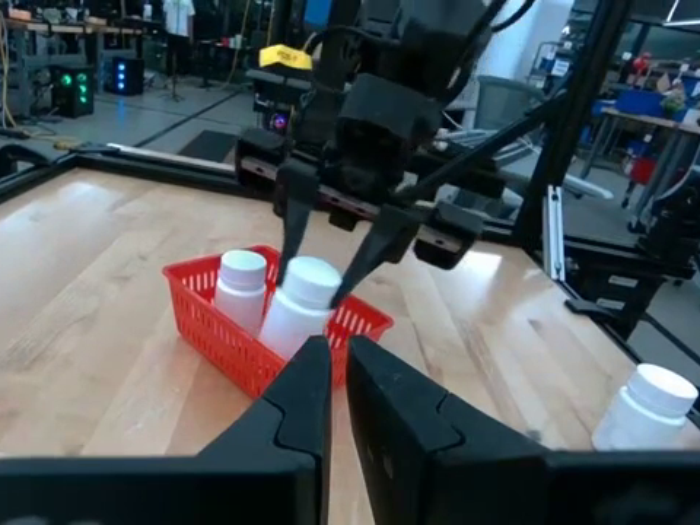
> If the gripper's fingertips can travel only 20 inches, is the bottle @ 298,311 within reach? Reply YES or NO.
YES
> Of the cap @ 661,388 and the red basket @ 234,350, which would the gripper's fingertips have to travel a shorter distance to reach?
the red basket
